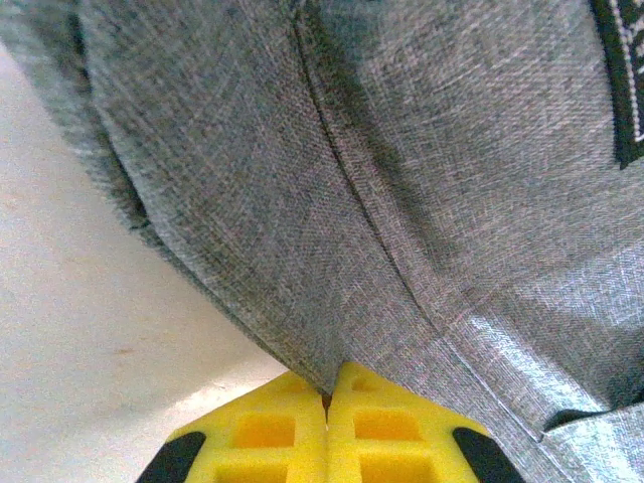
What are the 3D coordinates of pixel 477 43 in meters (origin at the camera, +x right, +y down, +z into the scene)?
(0.031, -0.039, 0.078)

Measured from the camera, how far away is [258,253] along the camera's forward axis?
71 millimetres

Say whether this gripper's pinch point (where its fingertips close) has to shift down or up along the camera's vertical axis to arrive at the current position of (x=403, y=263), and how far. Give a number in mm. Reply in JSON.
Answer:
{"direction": "up", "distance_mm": 29}

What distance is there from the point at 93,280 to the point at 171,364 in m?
0.026

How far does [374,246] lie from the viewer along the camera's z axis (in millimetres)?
98

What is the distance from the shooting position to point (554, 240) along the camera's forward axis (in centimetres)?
10.9

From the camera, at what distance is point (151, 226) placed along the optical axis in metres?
0.060

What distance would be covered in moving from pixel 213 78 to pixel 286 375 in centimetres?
6.0

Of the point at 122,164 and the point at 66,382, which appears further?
the point at 66,382

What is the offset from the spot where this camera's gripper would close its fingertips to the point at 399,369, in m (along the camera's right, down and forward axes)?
(0.020, 0.001, 0.017)

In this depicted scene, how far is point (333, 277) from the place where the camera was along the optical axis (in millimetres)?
91

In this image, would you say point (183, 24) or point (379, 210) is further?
point (379, 210)

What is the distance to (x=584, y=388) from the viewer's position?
0.456ft

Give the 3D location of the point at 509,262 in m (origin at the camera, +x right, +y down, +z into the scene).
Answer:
(0.052, 0.006, 0.110)

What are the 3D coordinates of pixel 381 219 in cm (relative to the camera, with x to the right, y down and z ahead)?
(1.4, -0.5, 9.6)

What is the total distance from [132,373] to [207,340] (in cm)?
1.7

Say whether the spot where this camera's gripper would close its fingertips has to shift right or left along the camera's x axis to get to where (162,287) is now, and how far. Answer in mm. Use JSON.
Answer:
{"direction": "left", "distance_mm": 36}

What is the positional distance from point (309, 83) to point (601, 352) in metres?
0.134

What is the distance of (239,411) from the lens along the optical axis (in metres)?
0.070

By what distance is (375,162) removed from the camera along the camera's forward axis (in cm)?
9.0

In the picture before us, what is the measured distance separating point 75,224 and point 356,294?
0.203ft

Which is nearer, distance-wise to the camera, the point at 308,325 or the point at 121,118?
the point at 121,118

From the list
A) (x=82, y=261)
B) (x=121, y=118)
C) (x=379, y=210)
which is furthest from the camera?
(x=379, y=210)

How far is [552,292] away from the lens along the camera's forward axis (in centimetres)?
12.0

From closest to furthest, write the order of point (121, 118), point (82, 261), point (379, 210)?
point (121, 118), point (82, 261), point (379, 210)

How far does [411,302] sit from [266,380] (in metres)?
0.044

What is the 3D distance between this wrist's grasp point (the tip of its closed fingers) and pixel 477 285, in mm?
52
